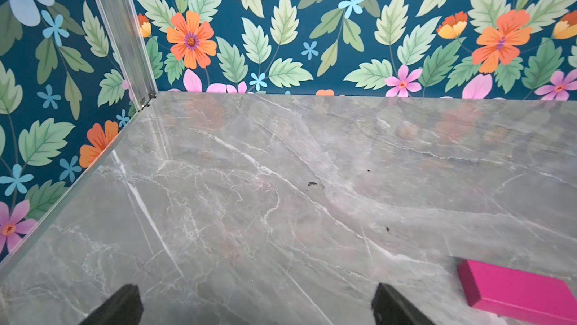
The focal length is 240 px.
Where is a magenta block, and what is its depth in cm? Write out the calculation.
Position in the image: (525, 296)
Edge pixels: (519, 319), (530, 273)
Size in the image = sqrt((530 - 519)^2 + (319 - 273)^2) = 47 px
True size ≈ 3.3 cm
Distance = focal length * true size / size in the image = 240 * 3.3 / 47 = 16.9 cm
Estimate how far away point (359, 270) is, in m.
0.197
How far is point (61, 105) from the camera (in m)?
0.315
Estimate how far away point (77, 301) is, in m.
0.185
